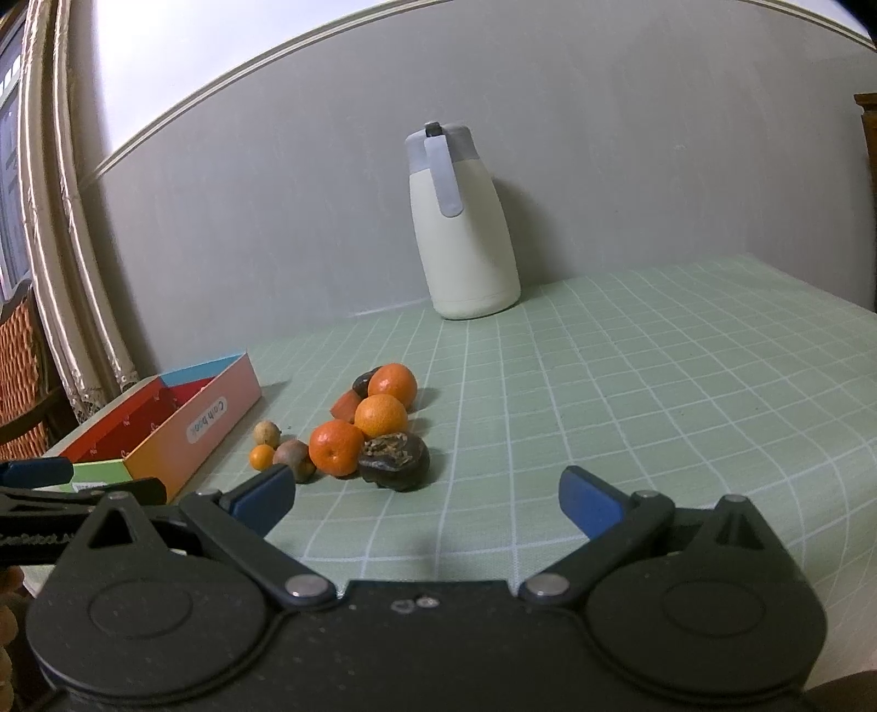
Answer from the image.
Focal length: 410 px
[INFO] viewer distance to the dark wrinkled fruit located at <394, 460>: 0.25 m
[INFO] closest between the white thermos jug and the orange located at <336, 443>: the orange
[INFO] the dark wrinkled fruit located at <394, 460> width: 0.04 m
